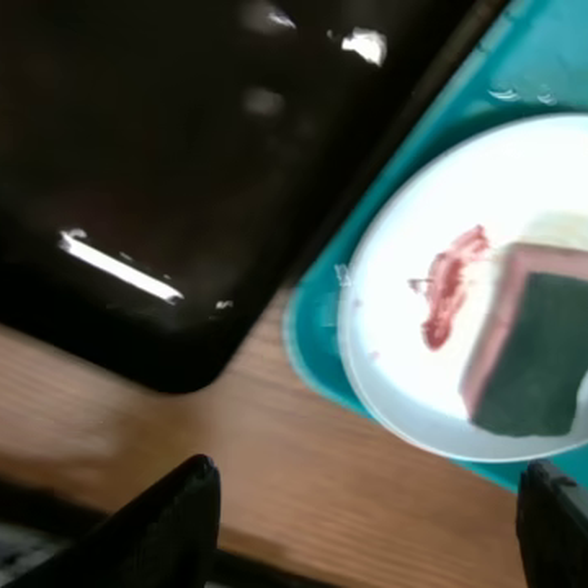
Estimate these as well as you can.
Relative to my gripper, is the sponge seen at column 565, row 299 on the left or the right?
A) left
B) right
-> B)
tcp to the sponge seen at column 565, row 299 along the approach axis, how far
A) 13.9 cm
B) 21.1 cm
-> A)
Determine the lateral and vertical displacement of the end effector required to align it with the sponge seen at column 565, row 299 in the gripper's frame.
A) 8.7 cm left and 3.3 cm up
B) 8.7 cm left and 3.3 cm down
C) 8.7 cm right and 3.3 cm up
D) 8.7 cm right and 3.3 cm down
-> D)
